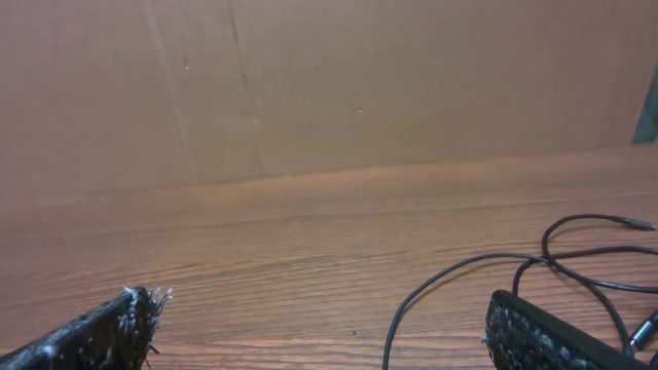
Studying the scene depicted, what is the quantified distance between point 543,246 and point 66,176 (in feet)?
2.781

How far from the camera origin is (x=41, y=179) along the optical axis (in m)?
0.693

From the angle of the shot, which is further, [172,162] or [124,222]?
[172,162]

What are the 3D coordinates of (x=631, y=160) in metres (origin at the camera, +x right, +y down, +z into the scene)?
(0.490, -0.036, 0.529)

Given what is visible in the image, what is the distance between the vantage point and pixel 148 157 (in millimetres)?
656

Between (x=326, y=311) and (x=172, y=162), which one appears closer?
(x=326, y=311)

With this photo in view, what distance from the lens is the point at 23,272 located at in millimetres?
462

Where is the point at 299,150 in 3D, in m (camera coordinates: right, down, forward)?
(-0.049, -0.062, 0.630)

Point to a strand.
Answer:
(444, 271)

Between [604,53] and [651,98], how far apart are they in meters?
0.121

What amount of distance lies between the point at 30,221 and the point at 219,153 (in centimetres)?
36.7

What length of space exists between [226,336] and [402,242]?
226mm

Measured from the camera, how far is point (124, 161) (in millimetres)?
663

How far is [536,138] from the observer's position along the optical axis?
594 mm

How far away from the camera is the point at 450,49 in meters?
0.541

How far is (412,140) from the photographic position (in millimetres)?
609

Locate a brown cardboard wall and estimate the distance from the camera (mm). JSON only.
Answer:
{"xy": [309, 82], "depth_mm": 577}

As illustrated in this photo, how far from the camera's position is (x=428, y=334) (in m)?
0.292

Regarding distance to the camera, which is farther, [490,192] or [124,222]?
[124,222]
